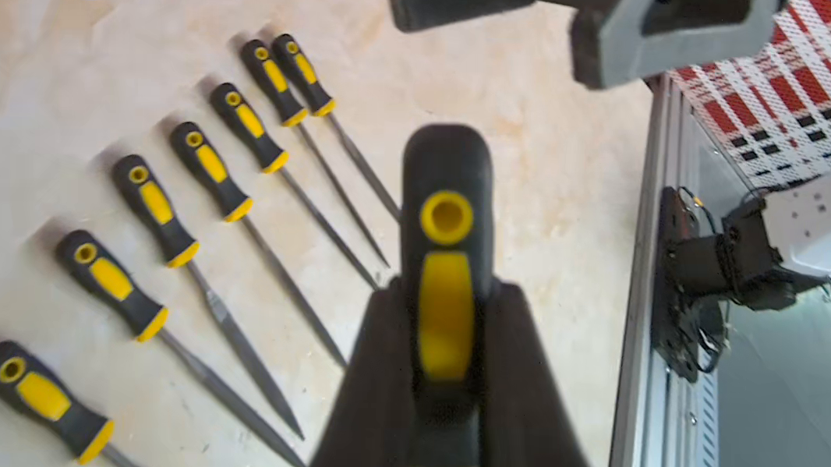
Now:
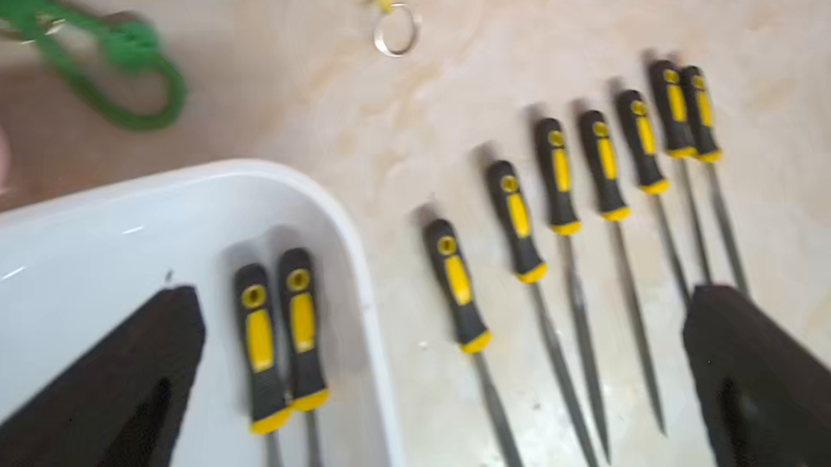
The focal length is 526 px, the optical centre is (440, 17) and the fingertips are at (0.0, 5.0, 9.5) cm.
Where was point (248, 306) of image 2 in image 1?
out of view
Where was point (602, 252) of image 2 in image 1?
[239, 252]
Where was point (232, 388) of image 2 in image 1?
out of view
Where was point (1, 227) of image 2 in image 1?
out of view
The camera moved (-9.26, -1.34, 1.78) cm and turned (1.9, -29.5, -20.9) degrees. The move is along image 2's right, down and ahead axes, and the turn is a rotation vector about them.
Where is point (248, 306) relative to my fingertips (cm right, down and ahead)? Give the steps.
In image 1: out of view, so can't triangulate
Depth by eye ≈ 22.6 cm
Right of the camera ≈ -8.3 cm
Down from the camera ≈ 11.6 cm
Offset = (right, down, depth) − fingertips = (-8.3, 11.6, 22.6) − (0.0, 5.0, 9.5) = (-8.3, 6.6, 13.1) cm
Between the fingers? no
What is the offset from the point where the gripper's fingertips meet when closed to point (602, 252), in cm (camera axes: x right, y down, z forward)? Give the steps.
In image 1: (239, 252)
Lens distortion: small
Without the rotation = (239, 252) rotated by (-1.9, 29.5, 20.9) degrees = (445, 217)
Disparity in x = 445 − 602 = -157 px
Pixels from centre = 445 − 440 = 5 px
Depth = (focal length × move right − pixels from centre × move ahead) ÷ disparity = (526 × (-9.26) − 5 × 1.78) ÷ (-157) = (-4870.76 − 8.9) ÷ (-157) = -4879.66 ÷ (-157) = 31.1 cm
Right of the camera ≈ 9.6 cm
Down from the camera ≈ 13.1 cm
Offset = (right, down, depth) − fingertips = (9.6, 13.1, 31.1) − (0.0, 5.0, 9.5) = (9.6, 8.1, 21.6) cm
Between the fingers? no
